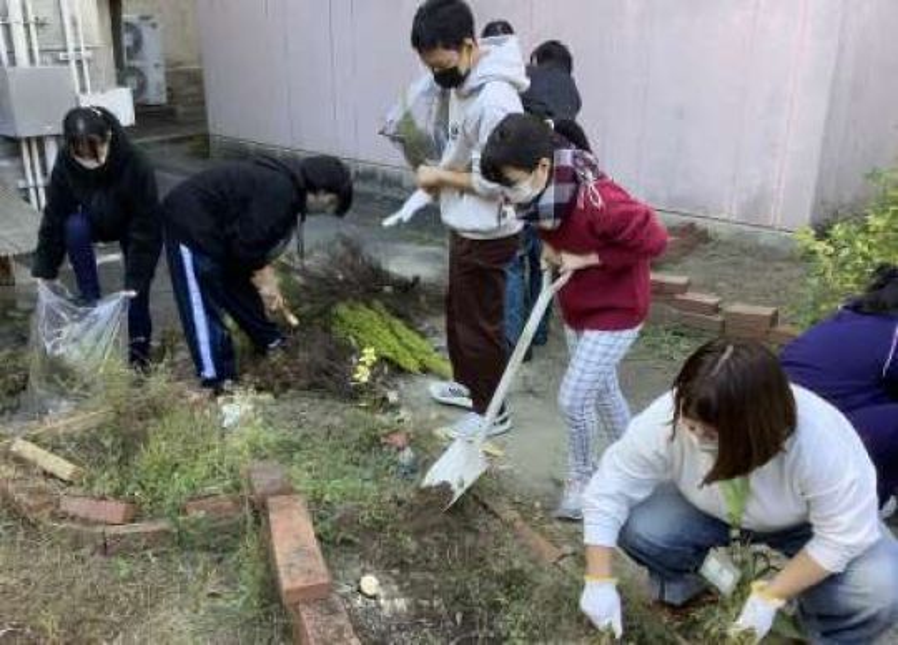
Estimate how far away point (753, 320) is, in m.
4.746
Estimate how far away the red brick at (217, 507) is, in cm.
299.8
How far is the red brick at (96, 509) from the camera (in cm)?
297.5
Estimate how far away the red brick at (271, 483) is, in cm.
291.0
